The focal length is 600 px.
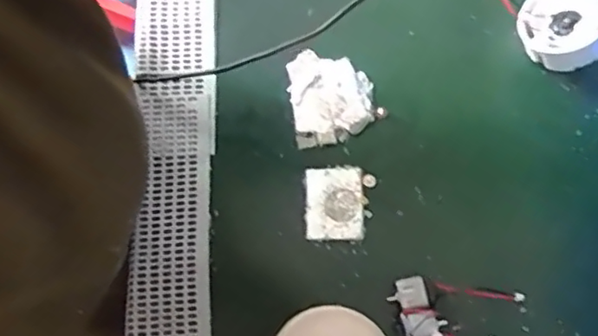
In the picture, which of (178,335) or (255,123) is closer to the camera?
(178,335)

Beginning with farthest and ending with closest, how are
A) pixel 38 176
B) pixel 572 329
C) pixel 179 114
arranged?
pixel 179 114 → pixel 572 329 → pixel 38 176

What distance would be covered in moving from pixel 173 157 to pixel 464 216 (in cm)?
19.3

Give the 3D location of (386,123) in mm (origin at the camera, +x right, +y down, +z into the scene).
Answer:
(59, -30, 402)

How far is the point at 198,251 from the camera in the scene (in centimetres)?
38.2

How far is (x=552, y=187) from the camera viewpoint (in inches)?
15.10

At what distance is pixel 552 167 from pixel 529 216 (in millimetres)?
37

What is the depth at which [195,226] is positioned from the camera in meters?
0.386

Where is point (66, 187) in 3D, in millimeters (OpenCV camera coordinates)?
(-97, 8, 248)

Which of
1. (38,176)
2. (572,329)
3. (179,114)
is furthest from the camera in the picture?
(179,114)

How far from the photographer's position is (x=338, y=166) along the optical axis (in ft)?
1.286

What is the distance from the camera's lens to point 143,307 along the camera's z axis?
1.221ft

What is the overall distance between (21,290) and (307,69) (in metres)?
0.232

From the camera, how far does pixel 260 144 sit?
0.401 m

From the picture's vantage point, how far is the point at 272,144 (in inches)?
15.73

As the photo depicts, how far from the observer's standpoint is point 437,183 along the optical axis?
387 millimetres

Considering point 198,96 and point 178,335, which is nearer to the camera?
point 178,335

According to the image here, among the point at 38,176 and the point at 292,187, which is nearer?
the point at 38,176

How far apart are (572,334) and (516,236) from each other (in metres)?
0.065

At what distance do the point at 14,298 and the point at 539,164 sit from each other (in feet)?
1.029

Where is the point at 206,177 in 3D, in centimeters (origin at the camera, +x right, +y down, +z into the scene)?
(-6.1, 0.7, 39.6)

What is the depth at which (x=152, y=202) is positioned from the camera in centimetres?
38.8

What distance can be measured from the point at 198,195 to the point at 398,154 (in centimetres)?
13.4
